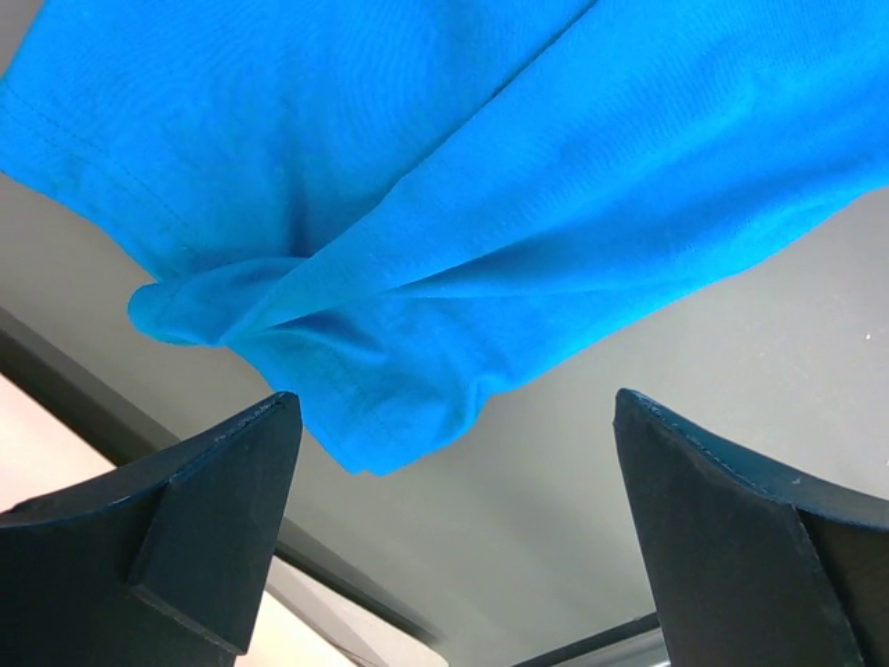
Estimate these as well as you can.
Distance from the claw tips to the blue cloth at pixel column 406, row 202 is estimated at 0.061 metres.
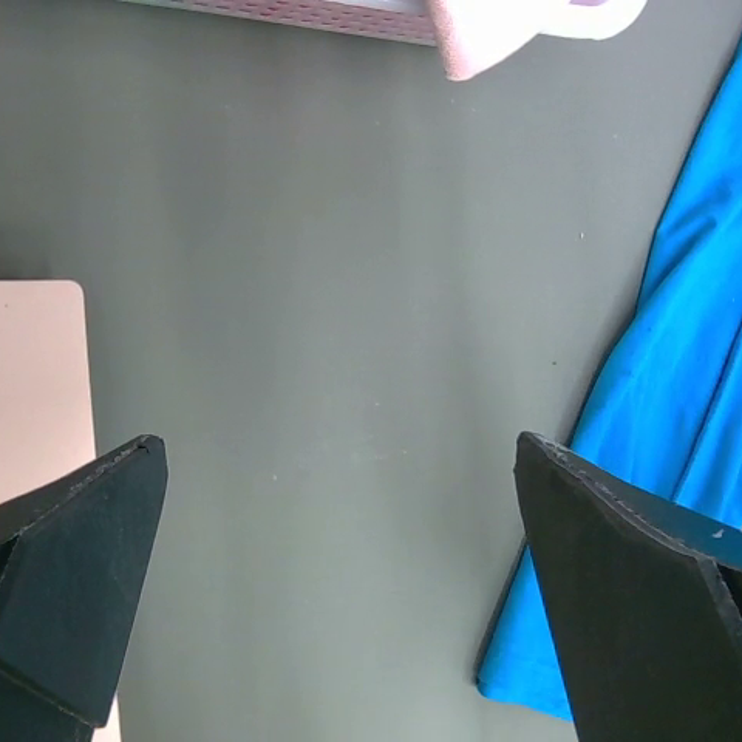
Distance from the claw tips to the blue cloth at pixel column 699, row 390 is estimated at 0.377 metres.
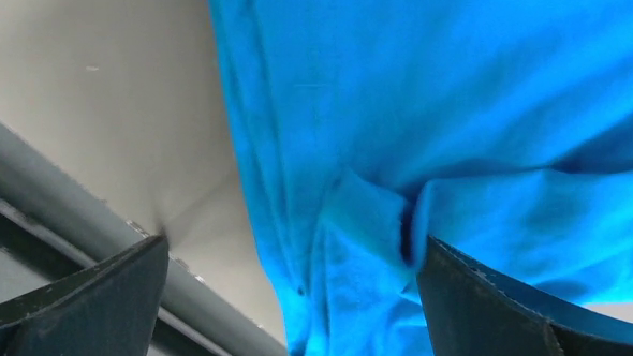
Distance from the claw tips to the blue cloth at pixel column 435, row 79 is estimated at 0.072 metres.
